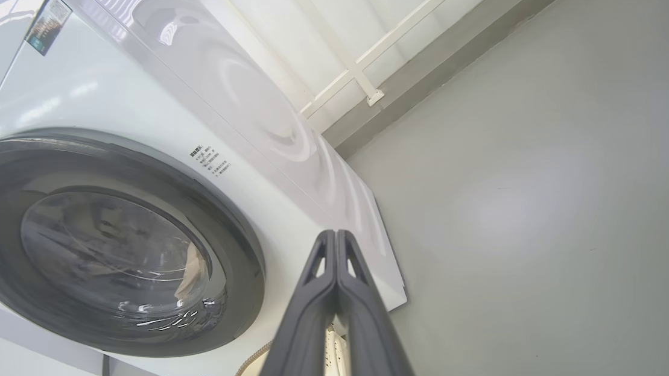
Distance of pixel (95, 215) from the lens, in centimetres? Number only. 44.0
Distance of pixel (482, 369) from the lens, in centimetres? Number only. 44.0
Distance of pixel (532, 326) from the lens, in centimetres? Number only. 43.8
